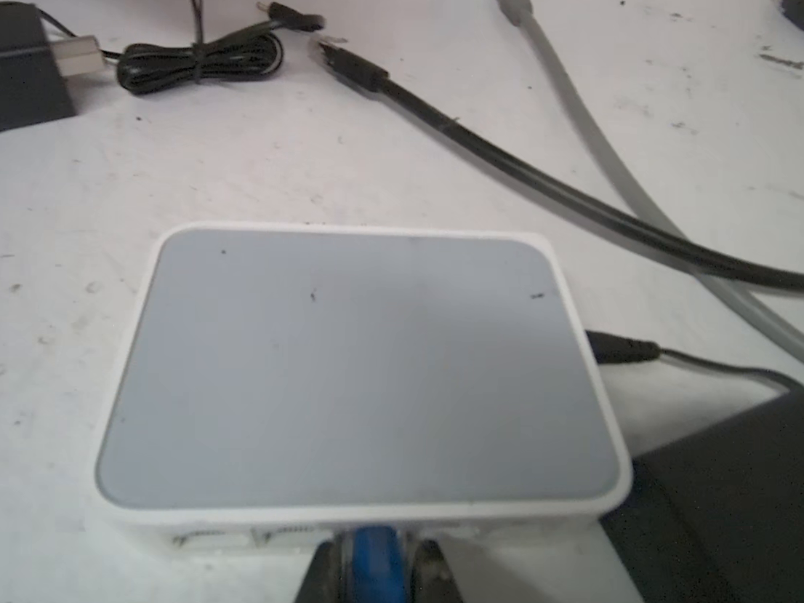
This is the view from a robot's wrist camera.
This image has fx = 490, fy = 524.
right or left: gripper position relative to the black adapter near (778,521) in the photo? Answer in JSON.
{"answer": "left"}

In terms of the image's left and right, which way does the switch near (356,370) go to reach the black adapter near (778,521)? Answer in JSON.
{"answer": "right"}

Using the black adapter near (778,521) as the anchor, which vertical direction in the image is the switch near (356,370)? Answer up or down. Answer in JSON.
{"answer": "up"}

